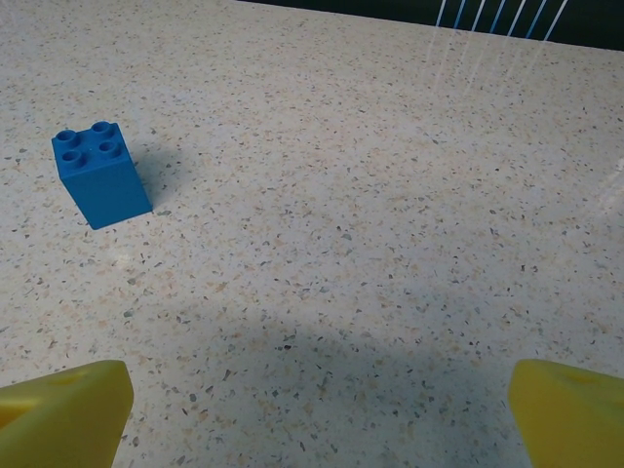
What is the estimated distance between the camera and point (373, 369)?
165 millimetres

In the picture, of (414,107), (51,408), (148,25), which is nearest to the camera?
(51,408)

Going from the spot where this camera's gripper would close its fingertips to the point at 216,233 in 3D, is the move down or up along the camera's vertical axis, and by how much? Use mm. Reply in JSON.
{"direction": "up", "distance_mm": 37}

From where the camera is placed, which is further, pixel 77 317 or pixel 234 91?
pixel 234 91

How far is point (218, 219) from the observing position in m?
0.210

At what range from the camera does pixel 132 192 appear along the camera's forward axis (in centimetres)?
19.5

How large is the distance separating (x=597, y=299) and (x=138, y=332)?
22.3cm

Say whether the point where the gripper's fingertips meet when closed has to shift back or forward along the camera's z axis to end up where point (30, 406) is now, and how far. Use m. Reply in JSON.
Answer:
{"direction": "back", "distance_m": 0.023}

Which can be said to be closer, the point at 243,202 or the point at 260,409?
the point at 260,409

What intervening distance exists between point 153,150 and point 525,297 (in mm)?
230

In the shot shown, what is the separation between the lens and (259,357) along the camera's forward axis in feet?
0.542

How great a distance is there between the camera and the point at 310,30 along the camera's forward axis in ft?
1.159

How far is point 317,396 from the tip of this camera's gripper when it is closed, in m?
0.070

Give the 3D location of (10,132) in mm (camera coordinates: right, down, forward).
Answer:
(-197, -69, 245)

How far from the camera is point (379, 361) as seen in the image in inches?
6.57

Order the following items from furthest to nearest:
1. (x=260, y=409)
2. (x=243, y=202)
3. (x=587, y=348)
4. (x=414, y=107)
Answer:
1. (x=414, y=107)
2. (x=243, y=202)
3. (x=587, y=348)
4. (x=260, y=409)

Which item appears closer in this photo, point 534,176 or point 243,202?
point 243,202

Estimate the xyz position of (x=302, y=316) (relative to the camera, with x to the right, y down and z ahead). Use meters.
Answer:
(-0.005, 0.036, 0.178)

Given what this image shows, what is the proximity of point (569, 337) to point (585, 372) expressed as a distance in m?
0.118

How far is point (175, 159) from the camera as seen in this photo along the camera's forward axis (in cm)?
23.8

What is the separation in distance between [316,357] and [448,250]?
0.094 metres

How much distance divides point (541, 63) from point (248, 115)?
270 mm

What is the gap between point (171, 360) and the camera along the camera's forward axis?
162 millimetres

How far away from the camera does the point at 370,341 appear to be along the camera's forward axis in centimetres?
17.2

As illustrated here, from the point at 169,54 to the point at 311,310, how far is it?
259mm

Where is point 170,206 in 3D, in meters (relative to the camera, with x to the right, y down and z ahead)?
(-0.081, -0.018, 0.214)

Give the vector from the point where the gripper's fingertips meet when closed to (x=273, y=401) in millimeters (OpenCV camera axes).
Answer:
(-18, 32, 62)
